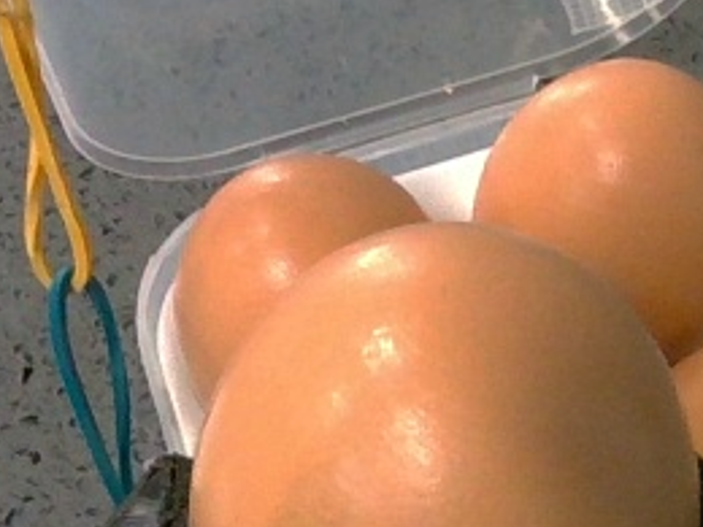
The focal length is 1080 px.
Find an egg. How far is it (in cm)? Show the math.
Location: (447, 477)
Endpoints: (190, 514), (696, 514)
Size in the image = 696 - 190 = 506 px
Real size ≈ 3.8 cm
Depth = focal length × real size / size in the image = 1080 × 3.8 / 506 = 8.1 cm
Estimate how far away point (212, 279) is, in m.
0.140
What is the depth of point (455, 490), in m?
0.074
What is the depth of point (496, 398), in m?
0.075
